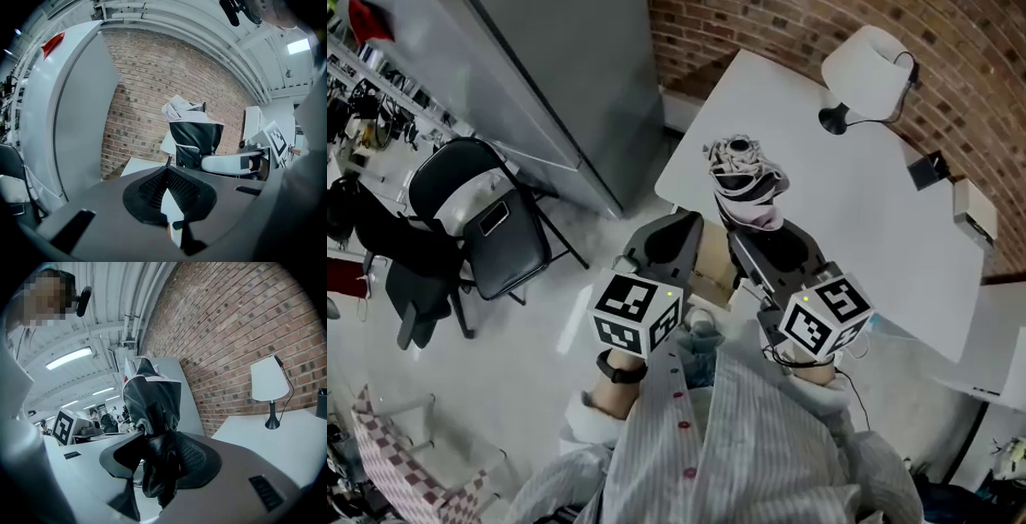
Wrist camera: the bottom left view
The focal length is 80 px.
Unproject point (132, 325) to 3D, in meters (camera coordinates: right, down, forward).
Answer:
(-0.593, -1.362, 1.208)

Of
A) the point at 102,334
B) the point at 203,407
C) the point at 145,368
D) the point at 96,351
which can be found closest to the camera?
the point at 145,368

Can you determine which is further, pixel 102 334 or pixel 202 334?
pixel 102 334

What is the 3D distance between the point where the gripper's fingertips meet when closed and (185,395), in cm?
69.7

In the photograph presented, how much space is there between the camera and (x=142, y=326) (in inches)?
52.56

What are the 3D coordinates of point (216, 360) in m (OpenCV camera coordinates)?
(0.456, -0.269, 0.528)

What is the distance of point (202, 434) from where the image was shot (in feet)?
2.486

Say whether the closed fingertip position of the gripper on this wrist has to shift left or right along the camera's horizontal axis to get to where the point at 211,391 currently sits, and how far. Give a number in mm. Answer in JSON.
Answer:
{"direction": "right", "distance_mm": 482}

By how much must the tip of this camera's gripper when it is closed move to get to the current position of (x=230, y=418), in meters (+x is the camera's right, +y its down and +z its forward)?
(0.589, 0.164, 0.403)

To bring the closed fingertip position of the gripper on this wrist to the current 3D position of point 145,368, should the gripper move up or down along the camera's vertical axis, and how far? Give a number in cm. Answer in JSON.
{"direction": "up", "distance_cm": 8.8}

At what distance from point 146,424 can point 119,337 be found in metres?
2.301

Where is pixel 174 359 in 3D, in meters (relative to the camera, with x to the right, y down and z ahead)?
(0.149, -0.367, 0.807)

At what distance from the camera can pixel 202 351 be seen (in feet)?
1.992

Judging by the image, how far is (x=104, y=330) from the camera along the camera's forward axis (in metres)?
1.057

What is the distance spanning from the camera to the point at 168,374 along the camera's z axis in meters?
0.725

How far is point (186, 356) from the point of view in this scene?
78.2cm

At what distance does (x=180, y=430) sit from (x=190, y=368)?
0.643 m

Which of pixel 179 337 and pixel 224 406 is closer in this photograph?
pixel 224 406

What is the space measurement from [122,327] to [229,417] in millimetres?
2153

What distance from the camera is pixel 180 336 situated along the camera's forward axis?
74.7cm

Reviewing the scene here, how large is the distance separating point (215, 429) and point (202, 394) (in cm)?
42.1

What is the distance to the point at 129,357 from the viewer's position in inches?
81.12

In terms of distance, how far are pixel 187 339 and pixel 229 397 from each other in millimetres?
683

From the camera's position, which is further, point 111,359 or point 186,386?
point 111,359

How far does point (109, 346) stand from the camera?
1.661 metres

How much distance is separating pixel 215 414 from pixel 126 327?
1.844m

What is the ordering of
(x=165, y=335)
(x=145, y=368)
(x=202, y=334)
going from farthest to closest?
(x=165, y=335) → (x=202, y=334) → (x=145, y=368)
